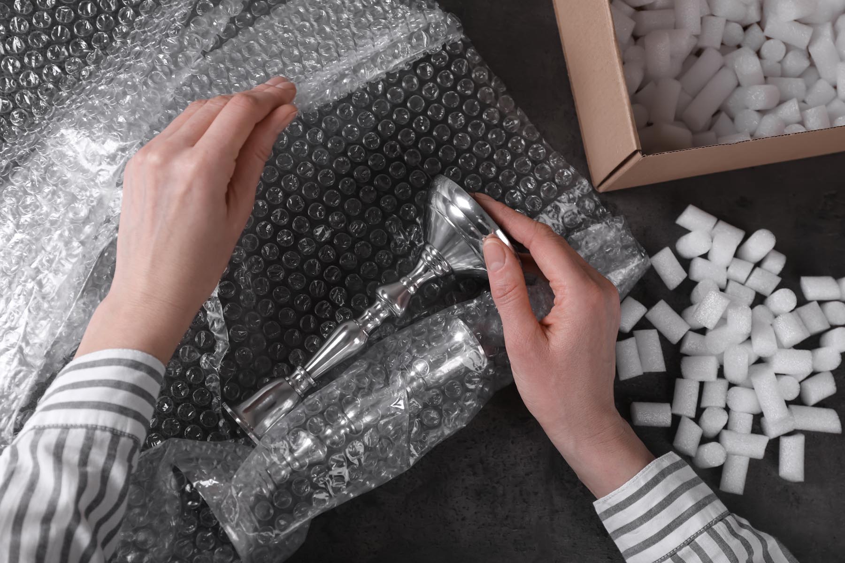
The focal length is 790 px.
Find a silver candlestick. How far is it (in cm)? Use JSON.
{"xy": [352, 335], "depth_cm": 54.0}
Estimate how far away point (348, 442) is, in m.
0.533
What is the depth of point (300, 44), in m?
0.571
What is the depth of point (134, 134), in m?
0.541
